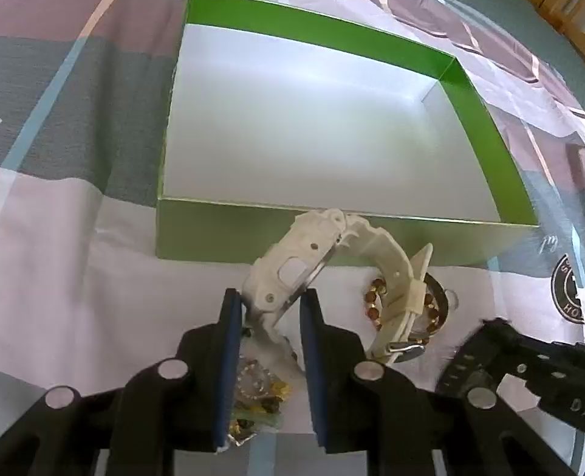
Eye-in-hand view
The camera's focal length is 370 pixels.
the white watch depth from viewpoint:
4.6 inches
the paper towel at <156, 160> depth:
not visible
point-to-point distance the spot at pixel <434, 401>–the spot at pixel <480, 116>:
12.2 inches
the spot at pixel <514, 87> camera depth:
21.0 inches
